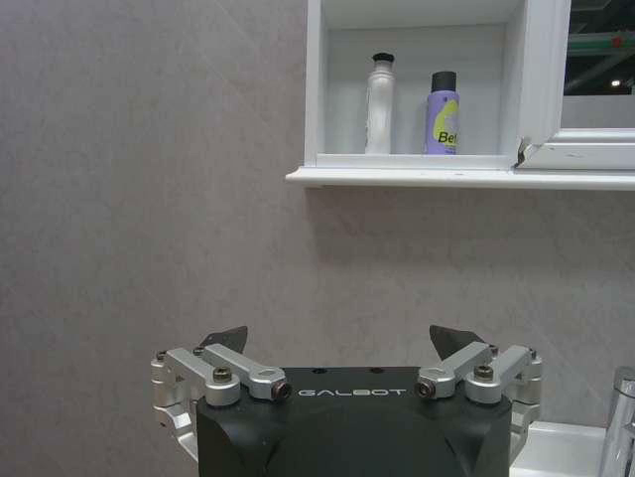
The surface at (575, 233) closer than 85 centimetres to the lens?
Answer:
Yes.
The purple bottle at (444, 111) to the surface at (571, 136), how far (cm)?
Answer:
16.1 centimetres.
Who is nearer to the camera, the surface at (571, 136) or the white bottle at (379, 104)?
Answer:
The surface at (571, 136).
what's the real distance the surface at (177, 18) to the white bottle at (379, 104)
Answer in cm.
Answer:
38.3 centimetres.
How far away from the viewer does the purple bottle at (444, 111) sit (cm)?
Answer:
54.1 centimetres.
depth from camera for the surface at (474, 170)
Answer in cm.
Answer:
49.8 centimetres.
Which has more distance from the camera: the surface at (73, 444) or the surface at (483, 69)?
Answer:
The surface at (73, 444).
